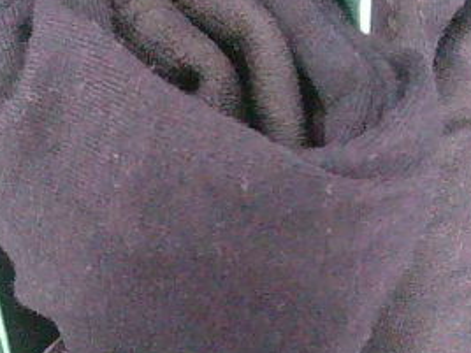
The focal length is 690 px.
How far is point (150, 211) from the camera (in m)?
0.09
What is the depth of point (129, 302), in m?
0.10
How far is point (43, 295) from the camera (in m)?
0.10
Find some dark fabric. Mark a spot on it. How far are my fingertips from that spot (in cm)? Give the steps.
Where the fingertips would meet: pixel (178, 332), depth ≈ 14.9 cm
Dark fabric: pixel (197, 157), depth ≈ 8.5 cm
Forward = object depth - fingertip depth = 8.5 - 14.9 = -6.4 cm
Right of the fingertips ≈ 0.3 cm
Down from the fingertips ≈ -3.0 cm
Straight-line distance = sqrt(forward^2 + right^2 + down^2) = sqrt((-6.4)^2 + 0.3^2 + (-3.0)^2) = 7.1 cm
